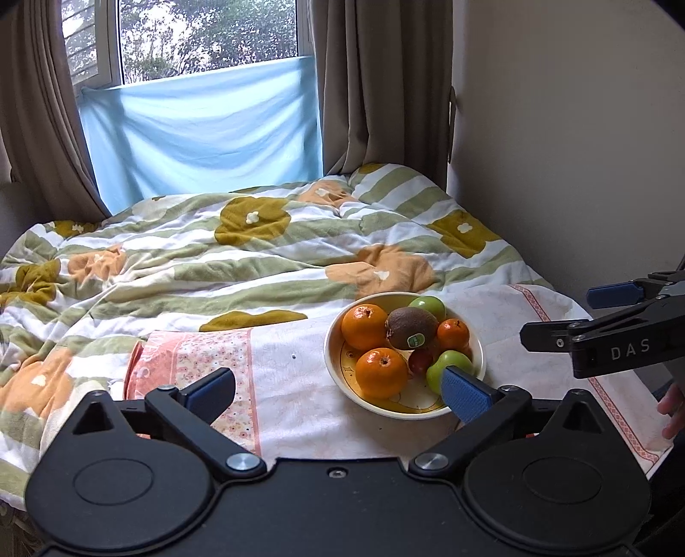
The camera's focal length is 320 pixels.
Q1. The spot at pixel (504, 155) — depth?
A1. About 104.5cm.

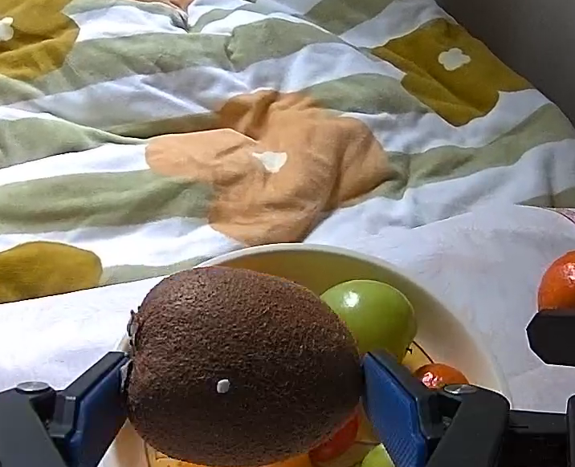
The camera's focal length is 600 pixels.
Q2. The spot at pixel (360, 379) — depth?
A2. About 13.8cm.

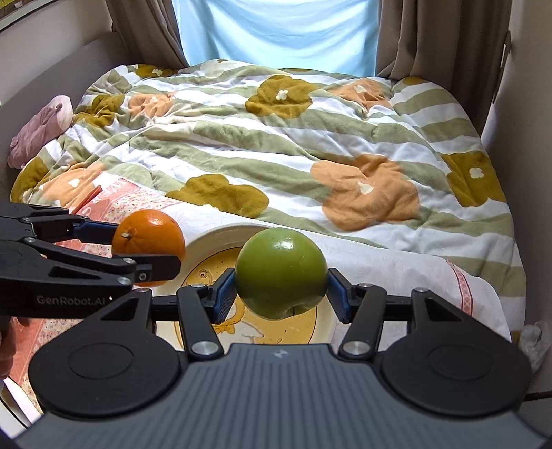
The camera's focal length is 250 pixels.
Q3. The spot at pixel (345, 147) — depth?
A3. About 68.9cm.

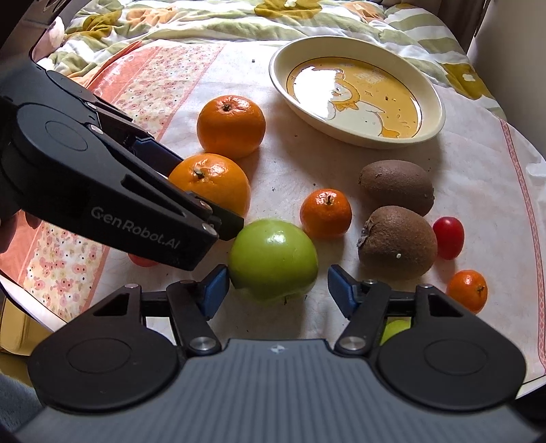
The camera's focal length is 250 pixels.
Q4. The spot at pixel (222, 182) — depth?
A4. About 15.9cm.

